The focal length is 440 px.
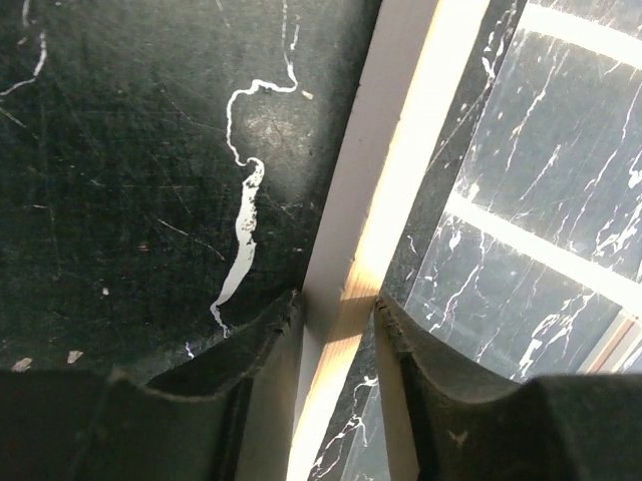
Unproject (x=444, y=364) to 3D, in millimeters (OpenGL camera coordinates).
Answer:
(24, -24, -81)

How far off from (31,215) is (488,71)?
132 millimetres

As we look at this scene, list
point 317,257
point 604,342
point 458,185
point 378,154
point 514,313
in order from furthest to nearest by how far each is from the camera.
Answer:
point 604,342 → point 514,313 → point 458,185 → point 317,257 → point 378,154

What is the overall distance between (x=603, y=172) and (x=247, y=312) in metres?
0.186

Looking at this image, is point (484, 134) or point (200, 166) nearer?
point (200, 166)

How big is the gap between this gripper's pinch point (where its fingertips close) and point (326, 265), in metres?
0.018

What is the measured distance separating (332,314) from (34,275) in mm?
80

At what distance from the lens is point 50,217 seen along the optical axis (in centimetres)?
9.9

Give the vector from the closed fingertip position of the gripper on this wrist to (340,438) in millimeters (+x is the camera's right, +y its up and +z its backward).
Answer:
(5, -85, -76)

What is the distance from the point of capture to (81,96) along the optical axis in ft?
0.292

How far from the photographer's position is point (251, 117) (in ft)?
0.354

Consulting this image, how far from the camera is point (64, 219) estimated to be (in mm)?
100

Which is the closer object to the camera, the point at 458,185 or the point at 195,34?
the point at 195,34

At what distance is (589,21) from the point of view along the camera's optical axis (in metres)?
0.146

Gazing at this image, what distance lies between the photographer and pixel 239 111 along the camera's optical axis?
10.6 centimetres

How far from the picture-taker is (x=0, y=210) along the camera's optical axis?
0.093 metres

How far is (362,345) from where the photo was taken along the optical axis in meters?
0.188

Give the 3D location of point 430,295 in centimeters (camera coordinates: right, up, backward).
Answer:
(4.9, -2.4, -19.1)

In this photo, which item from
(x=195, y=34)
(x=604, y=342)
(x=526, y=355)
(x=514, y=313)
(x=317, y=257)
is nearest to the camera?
(x=195, y=34)

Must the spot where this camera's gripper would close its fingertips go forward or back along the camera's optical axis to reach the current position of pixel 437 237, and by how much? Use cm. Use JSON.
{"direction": "forward", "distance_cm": 2.2}

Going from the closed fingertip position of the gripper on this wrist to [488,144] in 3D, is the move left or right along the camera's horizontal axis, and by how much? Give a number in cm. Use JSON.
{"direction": "right", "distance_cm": 5.5}

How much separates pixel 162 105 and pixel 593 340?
0.385m

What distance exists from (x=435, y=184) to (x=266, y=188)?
65mm

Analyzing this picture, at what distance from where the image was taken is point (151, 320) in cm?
12.7

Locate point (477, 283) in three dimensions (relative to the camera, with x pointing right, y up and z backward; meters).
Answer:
(0.076, -0.021, -0.206)

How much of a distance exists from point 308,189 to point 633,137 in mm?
178

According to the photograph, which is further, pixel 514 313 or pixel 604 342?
pixel 604 342
